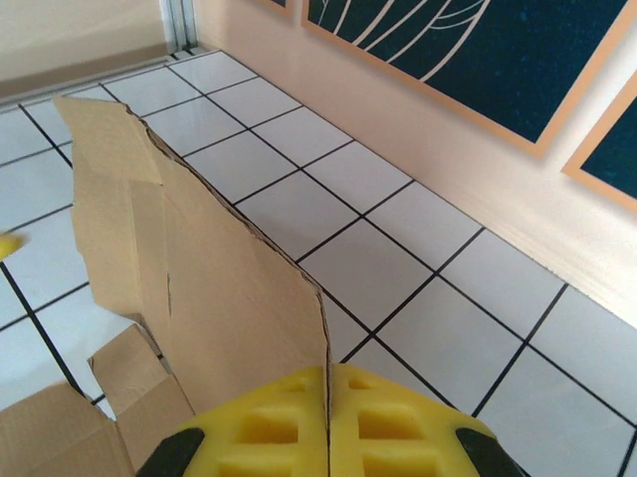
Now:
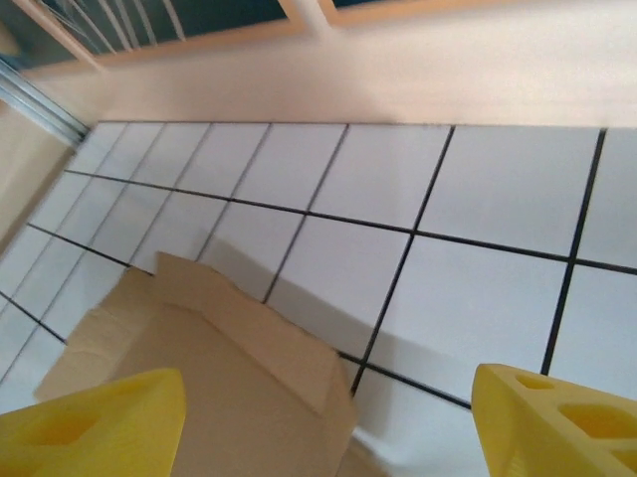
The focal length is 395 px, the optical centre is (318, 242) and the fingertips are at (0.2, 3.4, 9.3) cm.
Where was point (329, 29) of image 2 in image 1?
[557, 171]
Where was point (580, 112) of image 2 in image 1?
out of view
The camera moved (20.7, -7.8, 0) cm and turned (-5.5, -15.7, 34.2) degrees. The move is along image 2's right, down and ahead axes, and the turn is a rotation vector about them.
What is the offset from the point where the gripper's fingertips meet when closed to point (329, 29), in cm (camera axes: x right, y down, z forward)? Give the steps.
In image 1: (557, 171)
Lens distortion: small
Corrected for the turn = (557, 171) rotated by (5.5, 15.7, -34.2) degrees = (621, -81)
Parallax in x = 621 − 329 = 292 px
Pixels from centre = 621 − 318 = 303 px
Depth = (focal length × move right − pixels from centre × move ahead) ÷ parallax = (395 × 20.7 − 303 × 0) ÷ 292 = (8176.5 − 0) ÷ 292 = 8176.5 ÷ 292 = 28.0 cm
Right of the camera ≈ 0.8 cm
Down from the camera ≈ -15.3 cm
Offset = (right, down, depth) − fingertips = (0.8, -15.3, 28.0) − (0.2, 3.4, 9.3) = (0.6, -18.7, 18.7) cm
Is that point where the fingertips would close? no
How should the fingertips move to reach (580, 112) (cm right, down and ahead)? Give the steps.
In image 1: out of view, so can't triangulate
Depth by eye ≈ 25.3 cm
Right of the camera ≈ 17.1 cm
Down from the camera ≈ -8.5 cm
Offset = (right, down, depth) − fingertips = (17.1, -8.5, 25.3) − (0.2, 3.4, 9.3) = (16.9, -11.9, 16.0) cm
Is that point where the fingertips would close? no
